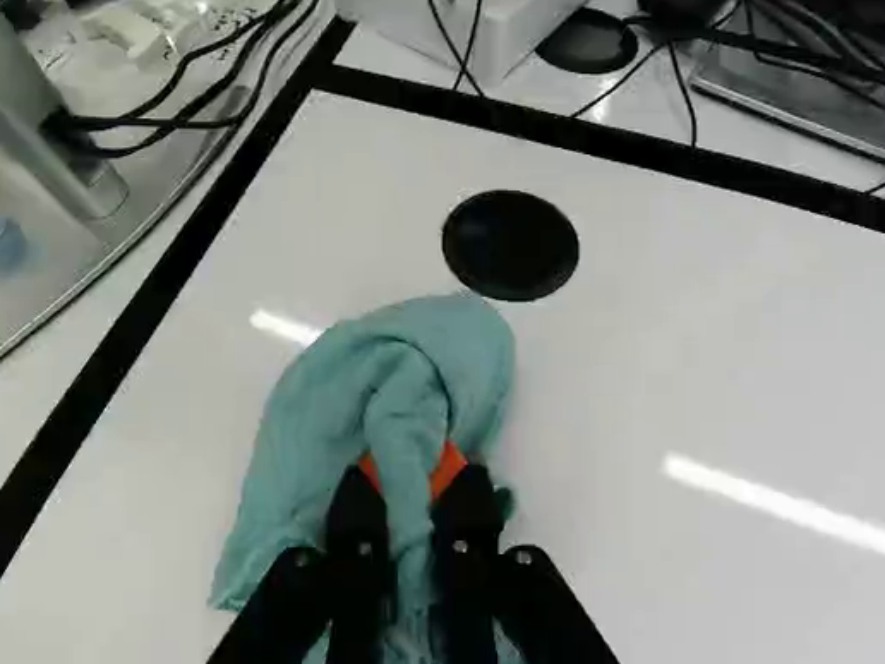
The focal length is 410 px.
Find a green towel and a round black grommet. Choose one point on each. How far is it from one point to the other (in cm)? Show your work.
Green towel: pixel (415, 371), depth ~ 16.8 cm
Round black grommet: pixel (510, 242), depth ~ 26.8 cm
Gap across the image ~ 10.8 cm
Depth gap = 26.8 - 16.8 = 10.0 cm
Total distance = sqrt(gap across the image**2 + depth gap**2) = sqrt(10.8**2 + 10.0**2) = 14.7 cm
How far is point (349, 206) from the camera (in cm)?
28.1
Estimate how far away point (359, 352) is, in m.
0.18
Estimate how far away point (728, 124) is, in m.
0.30
